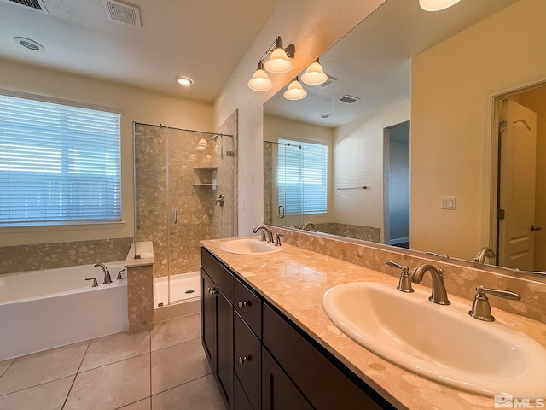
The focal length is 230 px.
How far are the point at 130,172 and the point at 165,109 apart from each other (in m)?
0.97

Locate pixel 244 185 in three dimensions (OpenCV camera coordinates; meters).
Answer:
(-0.30, -0.20, 2.41)

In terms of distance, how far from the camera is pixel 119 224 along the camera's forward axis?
285 cm

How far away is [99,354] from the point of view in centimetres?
178

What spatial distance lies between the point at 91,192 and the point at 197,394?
100 inches

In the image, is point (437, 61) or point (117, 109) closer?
point (437, 61)

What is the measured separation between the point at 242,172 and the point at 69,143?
207cm

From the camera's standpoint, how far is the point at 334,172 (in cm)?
138

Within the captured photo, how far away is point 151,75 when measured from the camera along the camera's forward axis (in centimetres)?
261

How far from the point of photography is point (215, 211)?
3223 mm

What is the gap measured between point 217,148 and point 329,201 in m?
2.14

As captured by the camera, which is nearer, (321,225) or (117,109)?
(321,225)

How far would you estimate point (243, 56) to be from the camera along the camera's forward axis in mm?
2291

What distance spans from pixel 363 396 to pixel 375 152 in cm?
99

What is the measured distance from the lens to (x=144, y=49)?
214cm

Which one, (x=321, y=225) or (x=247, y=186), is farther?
(x=247, y=186)

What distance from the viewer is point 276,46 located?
146 cm

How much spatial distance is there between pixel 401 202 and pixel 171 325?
2285 millimetres

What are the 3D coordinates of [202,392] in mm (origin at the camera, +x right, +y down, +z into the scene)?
(-445, 1183, 1433)

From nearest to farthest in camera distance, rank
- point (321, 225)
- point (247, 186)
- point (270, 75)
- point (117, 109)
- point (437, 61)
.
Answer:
point (437, 61), point (321, 225), point (270, 75), point (247, 186), point (117, 109)

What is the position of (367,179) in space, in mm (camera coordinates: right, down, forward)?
(492, -131, 1184)

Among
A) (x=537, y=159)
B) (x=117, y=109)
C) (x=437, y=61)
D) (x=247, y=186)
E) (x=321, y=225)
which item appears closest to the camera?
(x=537, y=159)

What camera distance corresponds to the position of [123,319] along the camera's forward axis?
6.91 feet
